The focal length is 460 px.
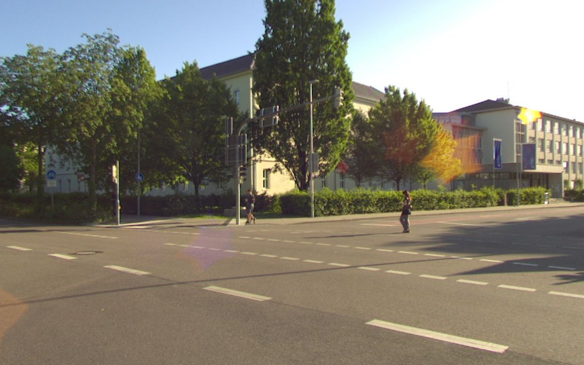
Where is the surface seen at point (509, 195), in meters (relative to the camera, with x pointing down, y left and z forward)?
(1.36, -23.61, 51.24)

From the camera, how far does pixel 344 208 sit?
1270 inches

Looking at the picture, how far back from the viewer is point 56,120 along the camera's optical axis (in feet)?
83.5

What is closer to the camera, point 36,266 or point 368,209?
point 36,266

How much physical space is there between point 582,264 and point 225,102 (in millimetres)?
28147

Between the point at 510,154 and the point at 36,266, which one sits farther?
the point at 510,154

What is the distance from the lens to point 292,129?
35.0m

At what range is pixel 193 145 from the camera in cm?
3102

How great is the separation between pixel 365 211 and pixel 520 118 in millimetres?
49924

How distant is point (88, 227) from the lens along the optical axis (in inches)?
970

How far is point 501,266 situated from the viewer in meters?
10.1

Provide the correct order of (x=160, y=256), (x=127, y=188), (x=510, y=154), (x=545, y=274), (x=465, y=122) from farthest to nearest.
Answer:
(x=465, y=122), (x=510, y=154), (x=127, y=188), (x=160, y=256), (x=545, y=274)

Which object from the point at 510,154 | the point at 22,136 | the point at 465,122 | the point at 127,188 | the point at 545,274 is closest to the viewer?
the point at 545,274

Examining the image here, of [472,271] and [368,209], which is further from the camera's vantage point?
[368,209]

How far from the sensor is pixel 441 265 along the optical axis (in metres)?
10.1

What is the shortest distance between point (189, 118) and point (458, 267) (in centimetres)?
2669

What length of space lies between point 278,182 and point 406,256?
36892 millimetres

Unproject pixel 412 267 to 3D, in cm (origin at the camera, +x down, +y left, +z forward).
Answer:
(173, -252, 978)

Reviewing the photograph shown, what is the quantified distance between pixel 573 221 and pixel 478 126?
157 ft

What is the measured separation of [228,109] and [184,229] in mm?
13879

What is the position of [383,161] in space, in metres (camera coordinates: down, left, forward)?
(-2.04, -9.02, 46.14)

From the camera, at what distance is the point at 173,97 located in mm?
32283

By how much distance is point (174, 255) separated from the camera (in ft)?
38.1
